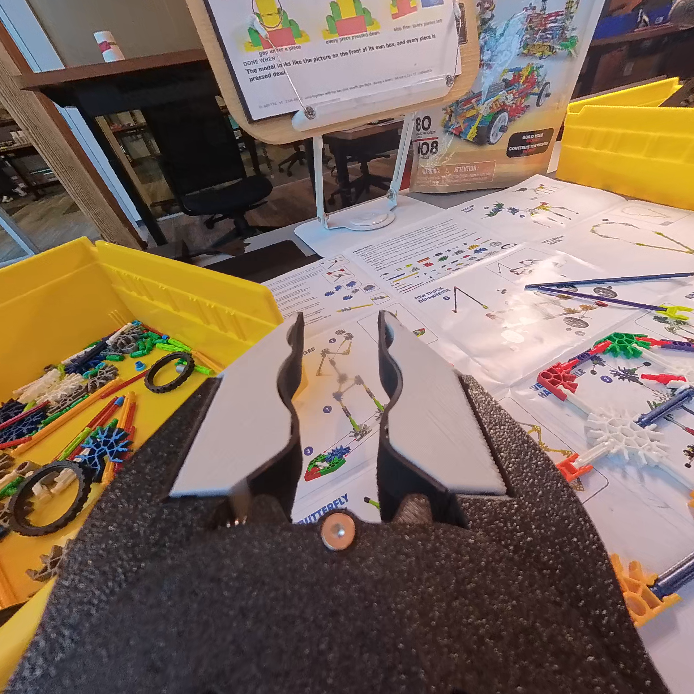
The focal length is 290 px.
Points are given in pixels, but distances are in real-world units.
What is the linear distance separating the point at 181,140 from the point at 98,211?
0.730 meters

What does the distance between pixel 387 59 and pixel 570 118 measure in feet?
1.033

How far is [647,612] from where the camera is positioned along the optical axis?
121 mm

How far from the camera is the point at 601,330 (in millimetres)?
244

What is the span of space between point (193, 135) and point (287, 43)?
6.535ft

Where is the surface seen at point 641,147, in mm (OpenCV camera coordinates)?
(387, -262, 382)

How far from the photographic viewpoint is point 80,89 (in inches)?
43.33

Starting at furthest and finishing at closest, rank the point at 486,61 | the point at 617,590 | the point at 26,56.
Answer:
1. the point at 26,56
2. the point at 486,61
3. the point at 617,590

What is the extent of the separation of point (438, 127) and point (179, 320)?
1.683 feet

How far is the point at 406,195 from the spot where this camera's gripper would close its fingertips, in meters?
0.510

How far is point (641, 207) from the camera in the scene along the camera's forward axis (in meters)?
0.379

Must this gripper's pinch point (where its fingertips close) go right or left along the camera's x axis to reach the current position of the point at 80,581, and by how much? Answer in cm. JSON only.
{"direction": "left", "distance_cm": 4.5}

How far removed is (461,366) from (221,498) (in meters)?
0.215

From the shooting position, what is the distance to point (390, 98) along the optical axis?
0.335m

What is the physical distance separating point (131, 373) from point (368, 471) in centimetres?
25.1

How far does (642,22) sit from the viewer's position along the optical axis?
2107 millimetres

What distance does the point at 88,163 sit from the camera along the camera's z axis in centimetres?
182.4

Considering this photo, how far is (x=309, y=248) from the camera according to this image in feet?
1.481

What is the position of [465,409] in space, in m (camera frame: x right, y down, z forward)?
(0.034, 0.018, 0.083)

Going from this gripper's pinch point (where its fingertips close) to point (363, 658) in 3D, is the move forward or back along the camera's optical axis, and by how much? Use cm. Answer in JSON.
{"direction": "back", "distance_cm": 11.4}

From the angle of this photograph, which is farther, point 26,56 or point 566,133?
point 26,56

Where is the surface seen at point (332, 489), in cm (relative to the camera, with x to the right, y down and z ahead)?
(-0.9, 8.9, 18.2)

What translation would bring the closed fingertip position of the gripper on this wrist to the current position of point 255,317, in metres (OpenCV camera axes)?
(-0.062, -0.006, 0.044)

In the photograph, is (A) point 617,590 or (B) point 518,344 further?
(B) point 518,344

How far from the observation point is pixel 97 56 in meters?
2.441

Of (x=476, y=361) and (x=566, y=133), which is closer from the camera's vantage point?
(x=476, y=361)

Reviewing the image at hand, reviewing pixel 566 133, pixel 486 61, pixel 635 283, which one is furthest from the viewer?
pixel 566 133
